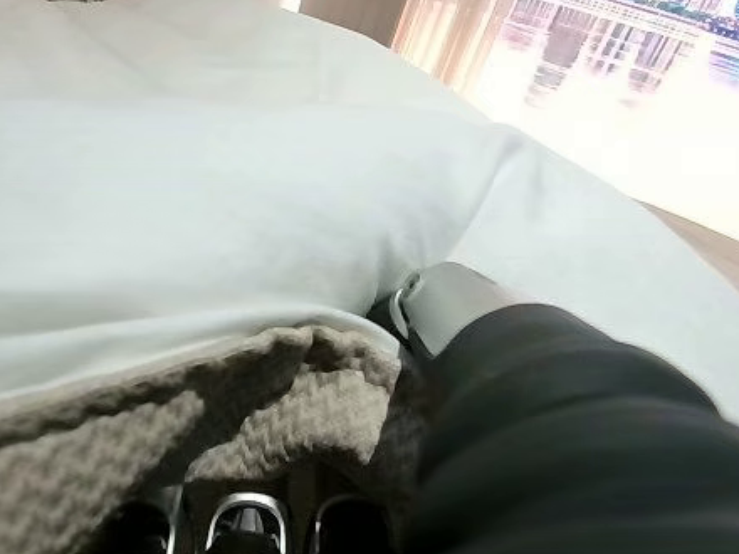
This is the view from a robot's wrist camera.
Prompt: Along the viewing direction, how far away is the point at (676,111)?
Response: approx. 2.502 m

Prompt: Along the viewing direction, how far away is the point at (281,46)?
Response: approx. 0.526 m

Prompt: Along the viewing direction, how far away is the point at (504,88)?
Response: approx. 2.680 m

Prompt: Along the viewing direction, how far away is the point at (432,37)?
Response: approx. 2.665 m

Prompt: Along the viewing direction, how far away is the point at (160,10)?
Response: approx. 0.558 m

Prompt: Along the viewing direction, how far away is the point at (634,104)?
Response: approx. 2.541 m

